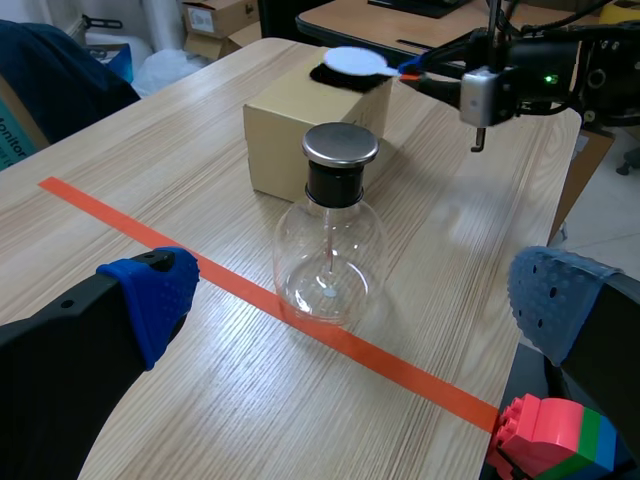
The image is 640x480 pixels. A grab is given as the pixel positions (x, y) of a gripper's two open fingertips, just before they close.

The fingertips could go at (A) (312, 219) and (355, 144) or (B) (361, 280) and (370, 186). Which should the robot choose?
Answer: A

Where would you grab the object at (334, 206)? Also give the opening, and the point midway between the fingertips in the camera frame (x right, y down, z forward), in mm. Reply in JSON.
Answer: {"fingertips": [[291, 158], [384, 208]], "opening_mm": 82, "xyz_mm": [8, -46, 269]}

